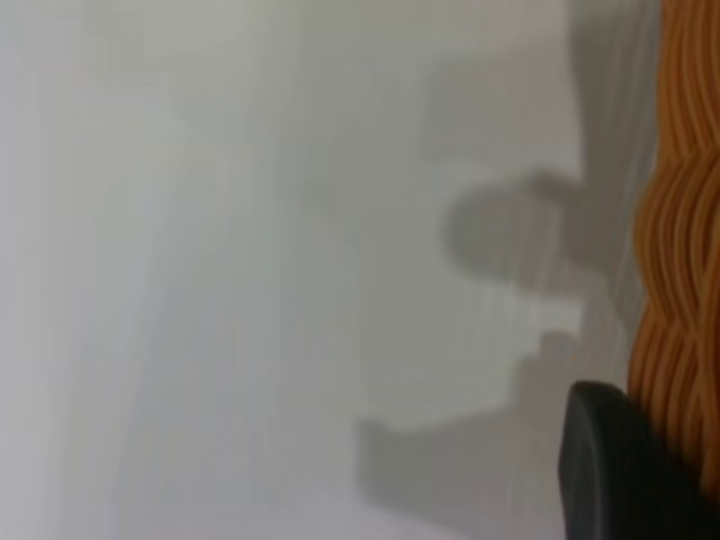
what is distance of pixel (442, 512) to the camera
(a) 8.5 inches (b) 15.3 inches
(a) 8.5 inches
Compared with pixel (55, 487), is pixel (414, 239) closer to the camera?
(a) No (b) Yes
(b) Yes
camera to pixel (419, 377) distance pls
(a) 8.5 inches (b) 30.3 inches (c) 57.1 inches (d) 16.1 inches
(a) 8.5 inches
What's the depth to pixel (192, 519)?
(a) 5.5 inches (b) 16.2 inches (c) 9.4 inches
(c) 9.4 inches
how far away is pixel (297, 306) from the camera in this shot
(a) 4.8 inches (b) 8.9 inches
(b) 8.9 inches
